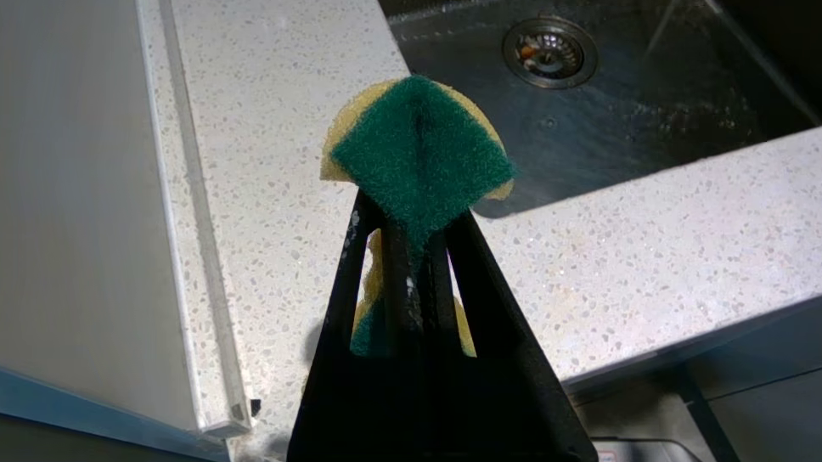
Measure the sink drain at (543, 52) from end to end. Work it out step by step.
Actual size ≈ 11.8 cm
Opposite edges: (503, 52), (596, 52)
Size in the image = 596 - 503 = 93 px
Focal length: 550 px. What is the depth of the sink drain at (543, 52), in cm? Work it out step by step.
Depth = focal length * actual size / size in the image = 550 * 11.8 / 93 = 69.8 cm
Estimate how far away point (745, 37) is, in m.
0.68
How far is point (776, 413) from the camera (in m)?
0.83
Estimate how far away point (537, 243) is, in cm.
33.4
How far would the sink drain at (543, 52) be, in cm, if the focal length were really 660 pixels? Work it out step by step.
Depth = focal length * actual size / size in the image = 660 * 11.8 / 93 = 83.7 cm
